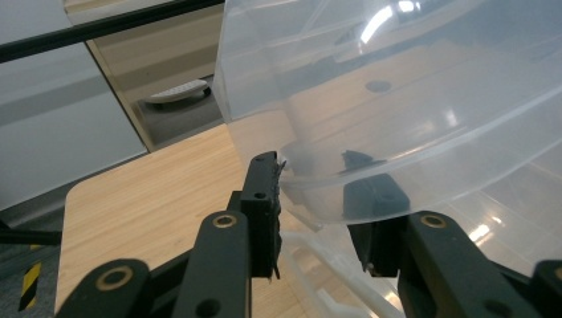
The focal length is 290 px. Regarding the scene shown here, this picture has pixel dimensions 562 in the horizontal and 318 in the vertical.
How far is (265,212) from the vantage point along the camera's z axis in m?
0.077

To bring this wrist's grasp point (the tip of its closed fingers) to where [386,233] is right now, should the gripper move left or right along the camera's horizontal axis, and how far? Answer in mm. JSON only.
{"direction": "right", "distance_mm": 19}

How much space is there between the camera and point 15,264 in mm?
1097

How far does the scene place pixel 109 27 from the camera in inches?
34.17

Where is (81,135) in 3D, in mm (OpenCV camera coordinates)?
(-878, -101, 1253)

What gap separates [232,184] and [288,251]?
0.439ft

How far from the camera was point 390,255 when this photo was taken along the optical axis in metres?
0.081

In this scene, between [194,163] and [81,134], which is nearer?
[194,163]

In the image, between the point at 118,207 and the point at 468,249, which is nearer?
the point at 468,249

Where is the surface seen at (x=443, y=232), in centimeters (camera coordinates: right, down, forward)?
(3.8, 1.7, 6.7)

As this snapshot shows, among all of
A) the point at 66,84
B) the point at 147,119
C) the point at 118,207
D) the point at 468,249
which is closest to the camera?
the point at 468,249

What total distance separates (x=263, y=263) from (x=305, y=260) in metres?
0.227

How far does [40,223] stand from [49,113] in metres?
0.497

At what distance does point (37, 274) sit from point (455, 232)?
141.4 centimetres

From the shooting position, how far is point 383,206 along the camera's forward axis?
0.252 ft

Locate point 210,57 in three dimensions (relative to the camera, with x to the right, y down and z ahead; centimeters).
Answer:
(-34.7, -49.2, 139.4)

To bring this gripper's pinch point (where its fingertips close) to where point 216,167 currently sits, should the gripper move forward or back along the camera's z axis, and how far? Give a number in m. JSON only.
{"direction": "forward", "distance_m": 0.313}

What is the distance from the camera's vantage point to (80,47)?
1.102 meters

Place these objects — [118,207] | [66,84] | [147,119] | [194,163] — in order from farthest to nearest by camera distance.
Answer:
[147,119] → [66,84] → [194,163] → [118,207]

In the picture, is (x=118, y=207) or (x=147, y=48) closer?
(x=118, y=207)

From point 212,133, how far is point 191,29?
1001 millimetres

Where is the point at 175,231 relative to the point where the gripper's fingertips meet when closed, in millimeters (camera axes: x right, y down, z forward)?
(-138, 80, 233)

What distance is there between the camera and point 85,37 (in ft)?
2.792

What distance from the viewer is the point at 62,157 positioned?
1262mm

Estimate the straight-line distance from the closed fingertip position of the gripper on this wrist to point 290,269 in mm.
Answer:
198

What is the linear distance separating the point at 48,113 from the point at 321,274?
134.8cm

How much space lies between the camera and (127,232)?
35.5 centimetres
